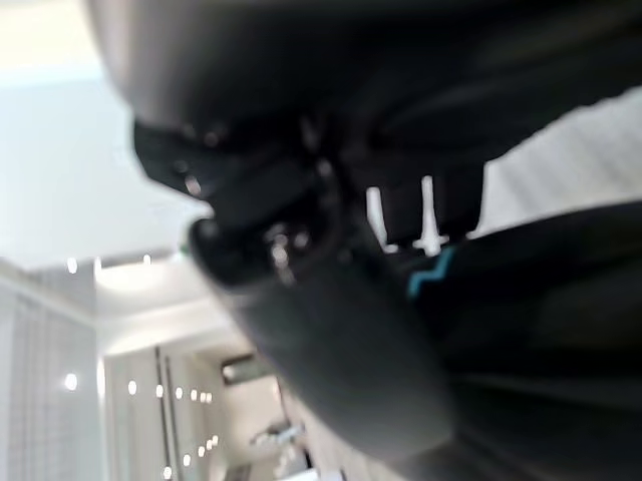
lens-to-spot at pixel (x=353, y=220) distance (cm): 6
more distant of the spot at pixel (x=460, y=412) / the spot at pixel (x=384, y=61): spot at pixel (x=460, y=412)
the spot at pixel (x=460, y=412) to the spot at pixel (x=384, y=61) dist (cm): 9
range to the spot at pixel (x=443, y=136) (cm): 7
